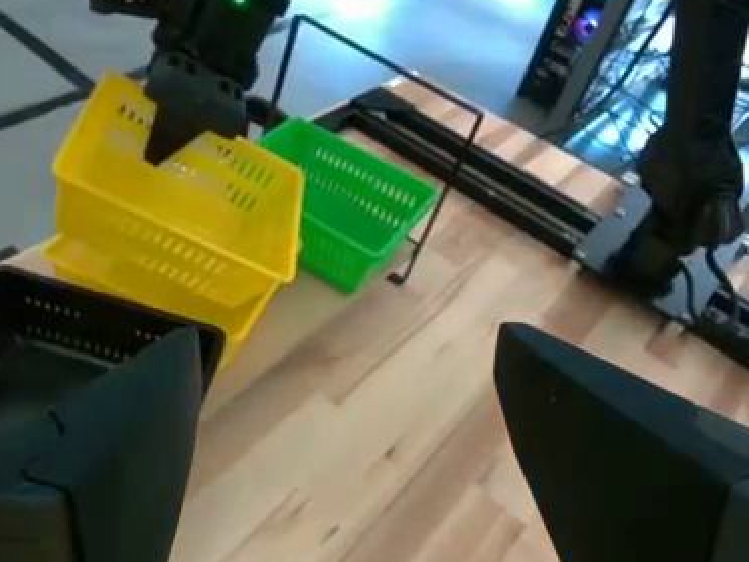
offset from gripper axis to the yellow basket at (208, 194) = Left by 70 millimeters and down by 75 millimeters
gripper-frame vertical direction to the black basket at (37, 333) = Down
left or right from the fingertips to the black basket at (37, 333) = Left
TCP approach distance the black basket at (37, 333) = 293 millimeters
